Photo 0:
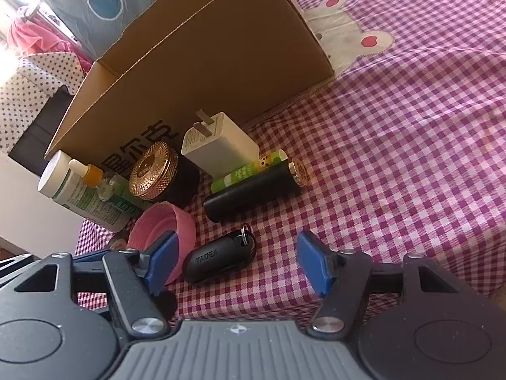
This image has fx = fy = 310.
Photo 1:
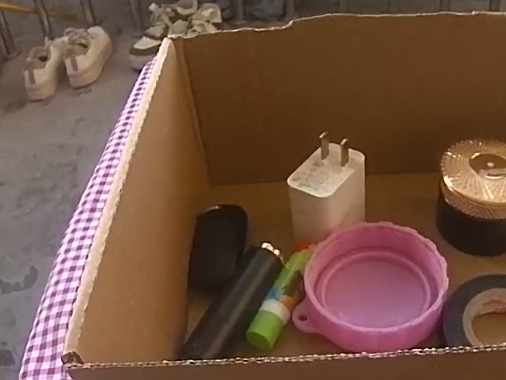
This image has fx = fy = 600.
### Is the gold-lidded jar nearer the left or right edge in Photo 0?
left

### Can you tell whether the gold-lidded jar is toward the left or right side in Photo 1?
right

